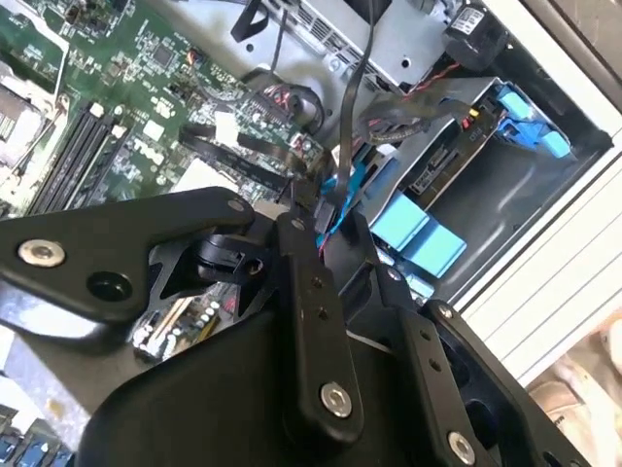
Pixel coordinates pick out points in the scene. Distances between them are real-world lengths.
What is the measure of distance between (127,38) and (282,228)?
26.3 centimetres

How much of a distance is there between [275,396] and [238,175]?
0.27 meters

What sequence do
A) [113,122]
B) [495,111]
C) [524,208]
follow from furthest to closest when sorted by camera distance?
[113,122] → [524,208] → [495,111]

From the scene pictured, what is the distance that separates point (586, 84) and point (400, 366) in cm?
17.3

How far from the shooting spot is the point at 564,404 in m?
0.60

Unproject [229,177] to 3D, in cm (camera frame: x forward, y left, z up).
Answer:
(32.2, 6.7, 4.6)

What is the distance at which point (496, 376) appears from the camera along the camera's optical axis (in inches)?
3.76

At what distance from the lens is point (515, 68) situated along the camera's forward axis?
0.19 m

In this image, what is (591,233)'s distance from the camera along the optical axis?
0.40 meters

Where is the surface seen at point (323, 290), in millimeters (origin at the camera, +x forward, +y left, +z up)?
(90, -3, -13)

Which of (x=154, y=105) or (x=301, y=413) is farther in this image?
(x=154, y=105)

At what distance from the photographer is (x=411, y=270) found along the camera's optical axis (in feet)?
0.74

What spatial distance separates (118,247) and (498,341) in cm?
46.3

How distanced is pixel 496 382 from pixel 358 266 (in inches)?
1.99

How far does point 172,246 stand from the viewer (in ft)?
0.29

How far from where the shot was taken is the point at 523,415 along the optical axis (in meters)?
0.09

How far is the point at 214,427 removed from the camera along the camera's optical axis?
5.8 cm

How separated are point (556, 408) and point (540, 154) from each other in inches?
21.51

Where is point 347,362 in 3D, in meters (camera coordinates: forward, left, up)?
(0.073, -0.007, -0.025)

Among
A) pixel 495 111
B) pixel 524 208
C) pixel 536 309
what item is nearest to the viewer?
pixel 495 111

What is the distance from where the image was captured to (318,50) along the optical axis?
0.31m

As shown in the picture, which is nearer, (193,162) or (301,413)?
(301,413)

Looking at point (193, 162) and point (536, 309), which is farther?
point (536, 309)
